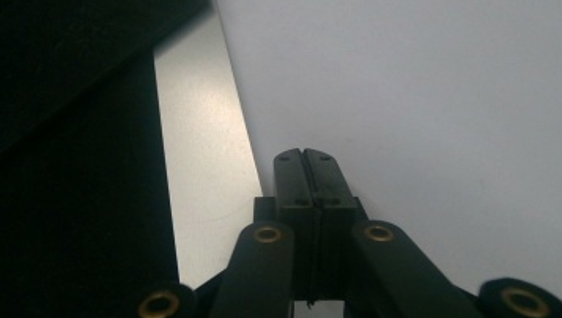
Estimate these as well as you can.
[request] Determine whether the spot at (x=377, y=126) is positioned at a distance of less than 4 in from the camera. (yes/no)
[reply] no
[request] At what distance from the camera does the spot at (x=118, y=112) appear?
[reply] The depth is 125 mm.
